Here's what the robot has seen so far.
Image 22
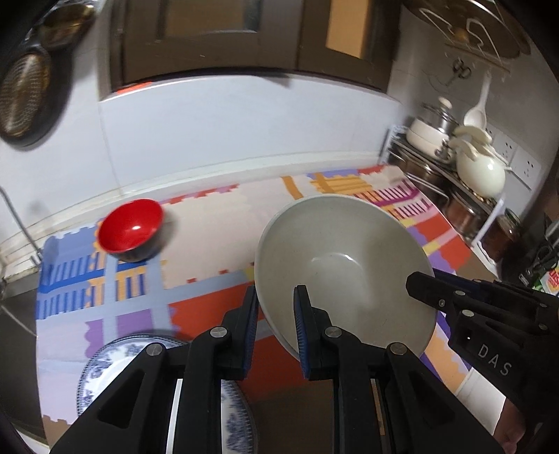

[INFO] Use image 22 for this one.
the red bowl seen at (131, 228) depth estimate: 309 mm.
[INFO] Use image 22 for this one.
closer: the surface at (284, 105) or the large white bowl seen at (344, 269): The large white bowl seen at (344, 269).
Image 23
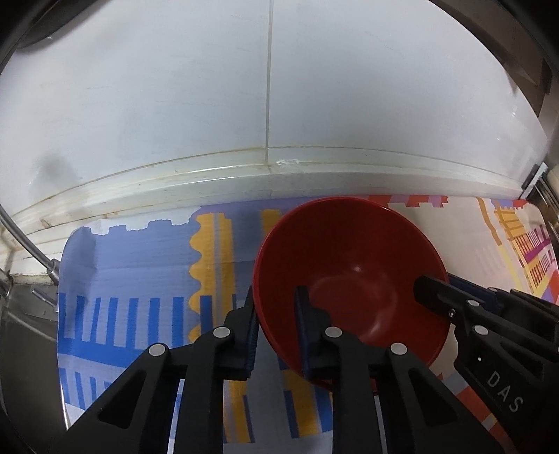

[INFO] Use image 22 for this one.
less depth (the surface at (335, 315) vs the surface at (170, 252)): The surface at (335, 315).
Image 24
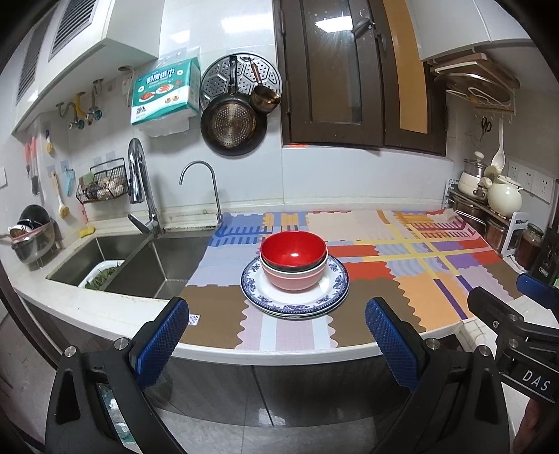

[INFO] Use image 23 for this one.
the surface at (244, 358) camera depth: 68 mm.
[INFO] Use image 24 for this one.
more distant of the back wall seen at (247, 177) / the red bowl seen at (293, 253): The back wall.
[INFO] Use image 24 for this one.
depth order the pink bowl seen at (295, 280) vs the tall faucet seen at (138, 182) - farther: The tall faucet.
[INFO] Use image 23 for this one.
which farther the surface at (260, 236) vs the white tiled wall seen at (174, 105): The surface at (260, 236).
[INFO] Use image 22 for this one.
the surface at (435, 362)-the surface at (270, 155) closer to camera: The surface at (435, 362).
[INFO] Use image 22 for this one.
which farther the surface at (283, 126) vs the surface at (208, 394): The surface at (283, 126).
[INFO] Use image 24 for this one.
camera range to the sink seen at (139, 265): 636 mm.
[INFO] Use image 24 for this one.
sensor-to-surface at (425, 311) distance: 326 mm.
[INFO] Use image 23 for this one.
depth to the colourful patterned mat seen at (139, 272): 161 mm.
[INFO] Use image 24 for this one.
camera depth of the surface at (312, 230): 662 mm.
